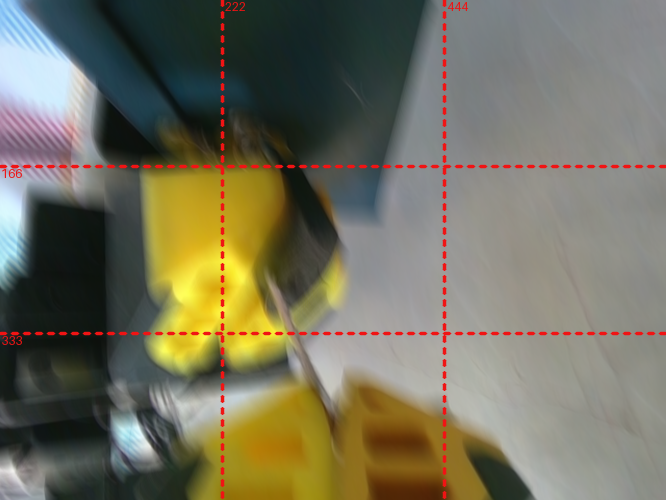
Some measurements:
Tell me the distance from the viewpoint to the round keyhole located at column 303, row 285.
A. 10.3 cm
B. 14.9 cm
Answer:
A.
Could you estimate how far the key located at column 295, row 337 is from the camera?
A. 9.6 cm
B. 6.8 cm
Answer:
A.
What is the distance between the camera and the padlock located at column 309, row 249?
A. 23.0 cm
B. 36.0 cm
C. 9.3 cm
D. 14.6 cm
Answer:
C.
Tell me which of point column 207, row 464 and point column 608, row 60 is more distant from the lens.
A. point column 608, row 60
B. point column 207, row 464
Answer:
A.
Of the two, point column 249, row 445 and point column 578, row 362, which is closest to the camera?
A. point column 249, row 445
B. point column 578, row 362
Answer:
A.
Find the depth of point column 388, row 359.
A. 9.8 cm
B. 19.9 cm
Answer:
B.
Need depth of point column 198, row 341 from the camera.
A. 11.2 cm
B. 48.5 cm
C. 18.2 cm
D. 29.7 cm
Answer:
A.
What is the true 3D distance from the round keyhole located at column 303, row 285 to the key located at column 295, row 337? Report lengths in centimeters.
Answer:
1.4 cm
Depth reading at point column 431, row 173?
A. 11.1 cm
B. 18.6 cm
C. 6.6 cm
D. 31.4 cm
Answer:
B.
